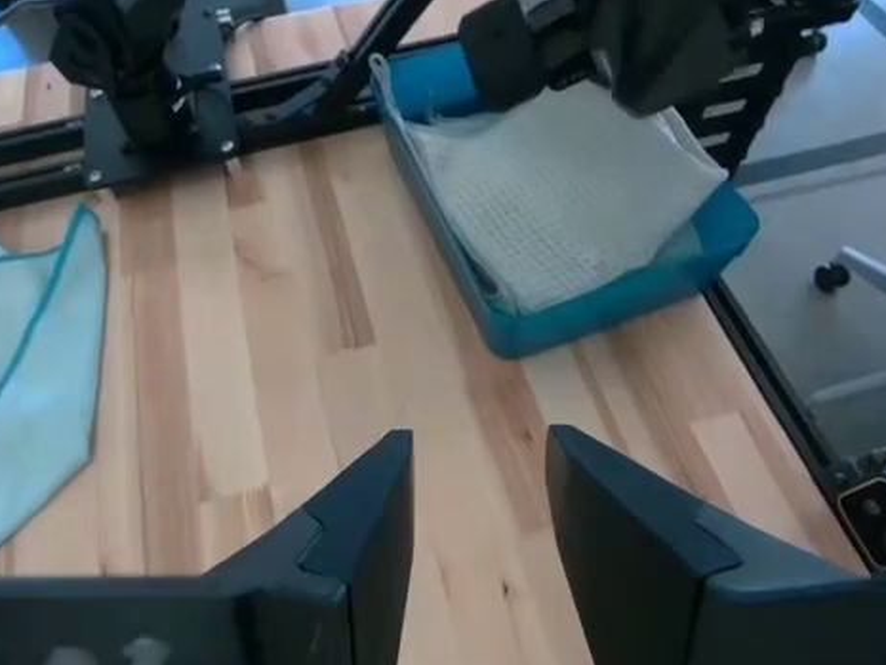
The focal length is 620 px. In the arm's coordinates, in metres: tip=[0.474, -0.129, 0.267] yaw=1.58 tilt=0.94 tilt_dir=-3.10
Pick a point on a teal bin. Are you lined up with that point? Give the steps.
Teal bin: pixel (604, 302)
Where the gripper would land, going straight down: (462, 659)
Error right in the picture ≈ 0.096 m
Error up in the picture ≈ 0.194 m
Picture right, in the arm's axes = (cos(yaw), sin(yaw)) = (cos(1.58), sin(1.58)) = (-0.009, 1.000)
Picture up, in the arm's axes = (-sin(yaw), cos(yaw)) = (-1.000, -0.009)
Move = error right * picture right + error up * picture up = 0.096 * (-0.009, 1.000) + 0.194 * (-1.000, -0.009) = (-0.195, 0.094) m
Target = tip + move = (0.474, -0.129) + (-0.195, 0.094) = (0.279, -0.035) m
Distance to move = sqrt((-0.195)^2 + 0.094^2) = 0.216 m
Lined up (within 0.02 m)? 0.216 >= 0.02, so no
